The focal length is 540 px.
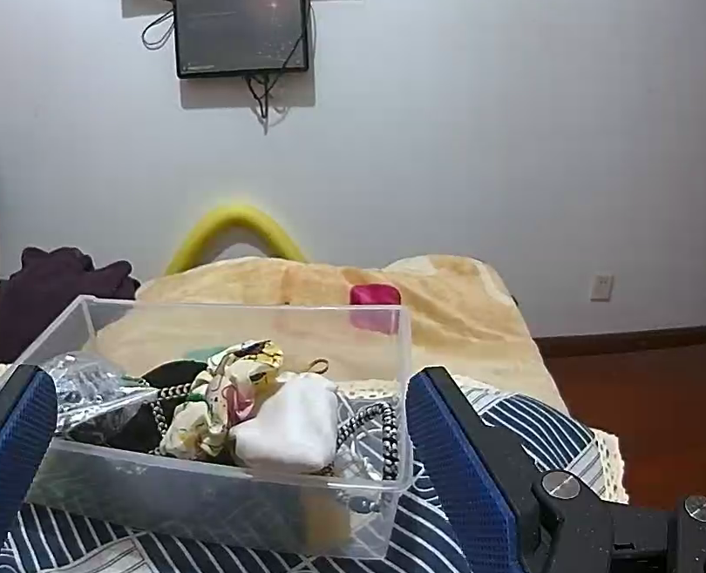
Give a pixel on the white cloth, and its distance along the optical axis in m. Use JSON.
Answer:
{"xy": [292, 428], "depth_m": 0.249}

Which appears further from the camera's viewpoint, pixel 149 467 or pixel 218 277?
pixel 218 277

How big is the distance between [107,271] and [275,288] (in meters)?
0.369

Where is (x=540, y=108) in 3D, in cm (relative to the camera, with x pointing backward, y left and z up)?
(-158.5, -62.1, 54.0)

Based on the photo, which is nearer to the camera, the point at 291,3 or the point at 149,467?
the point at 149,467

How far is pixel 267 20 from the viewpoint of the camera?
1395 mm

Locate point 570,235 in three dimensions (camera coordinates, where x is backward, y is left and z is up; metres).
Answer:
(-1.744, -0.755, 0.157)

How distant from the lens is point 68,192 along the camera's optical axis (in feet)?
5.295

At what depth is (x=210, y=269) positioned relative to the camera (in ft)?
3.004

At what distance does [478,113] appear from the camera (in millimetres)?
1587

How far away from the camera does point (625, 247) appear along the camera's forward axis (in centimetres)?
176.7

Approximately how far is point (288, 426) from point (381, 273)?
0.701 meters

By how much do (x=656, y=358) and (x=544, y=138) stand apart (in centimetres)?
96.1

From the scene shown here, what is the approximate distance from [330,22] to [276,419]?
58.20 inches

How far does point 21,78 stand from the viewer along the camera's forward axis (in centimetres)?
145.8

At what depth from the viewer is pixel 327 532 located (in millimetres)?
264

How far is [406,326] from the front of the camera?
353mm

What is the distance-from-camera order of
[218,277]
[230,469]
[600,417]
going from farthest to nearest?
1. [600,417]
2. [218,277]
3. [230,469]
